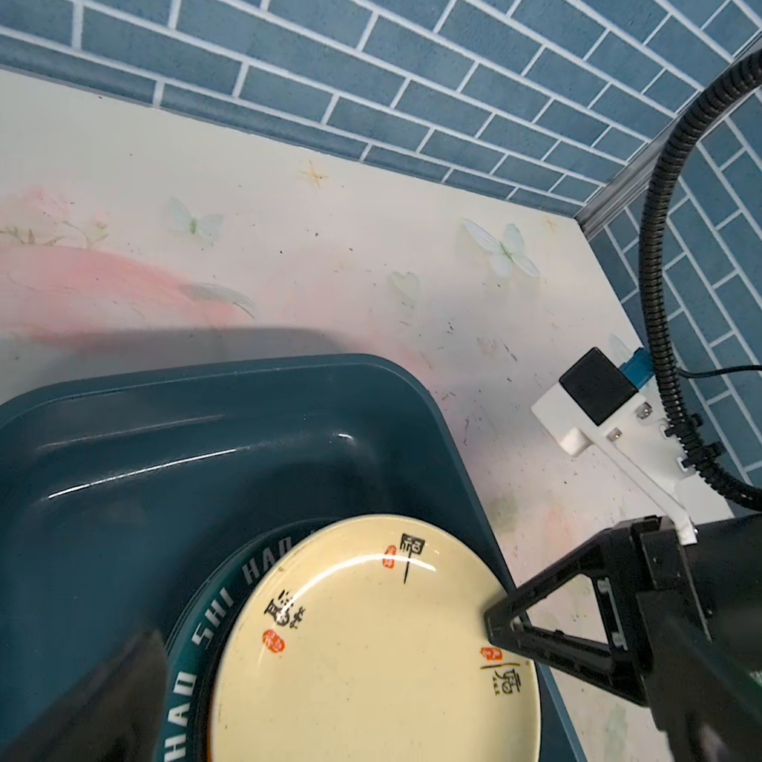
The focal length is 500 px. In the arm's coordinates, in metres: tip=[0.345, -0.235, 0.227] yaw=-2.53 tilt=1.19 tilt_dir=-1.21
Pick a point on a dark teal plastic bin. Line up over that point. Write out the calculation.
Dark teal plastic bin: at (103, 488)
Spot straight below the gripper: (163, 721)
Gap right in the picture ≈ -0.058 m
Gap up in the picture ≈ 0.095 m
Picture right, in the arm's axes = (cos(yaw), sin(yaw)) = (cos(-2.53), sin(-2.53)) = (-0.819, -0.574)
Picture up, in the arm's axes = (-sin(yaw), cos(yaw)) = (0.574, -0.819)
Move = gap right · picture right + gap up · picture up = -0.058 · (-0.819, -0.574) + 0.095 · (0.574, -0.819) = (0.102, -0.045) m
Target = tip + move = (0.345, -0.235) + (0.102, -0.045) = (0.447, -0.280) m
Length of the move = √(0.102² + (-0.045)²) = 0.111 m
Lined up to begin with (within 0.02 m)? 0.111 ≥ 0.02, so no
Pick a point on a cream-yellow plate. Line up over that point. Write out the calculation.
Cream-yellow plate: at (360, 664)
Spot straight below the gripper: (163, 721)
Gap right in the picture ≈ 0.083 m
Gap up in the picture ≈ 0.022 m
Picture right, in the arm's axes = (cos(yaw), sin(yaw)) = (cos(-2.53), sin(-2.53)) = (-0.819, -0.574)
Picture up, in the arm's axes = (-sin(yaw), cos(yaw)) = (0.574, -0.819)
Move = gap right · picture right + gap up · picture up = 0.083 · (-0.819, -0.574) + 0.022 · (0.574, -0.819) = (-0.055, -0.066) m
Target = tip + move = (0.345, -0.235) + (-0.055, -0.066) = (0.290, -0.301) m
Length of the move = √((-0.055)² + (-0.066)²) = 0.086 m
Lined up to begin with (within 0.02 m)? 0.086 ≥ 0.02, so no
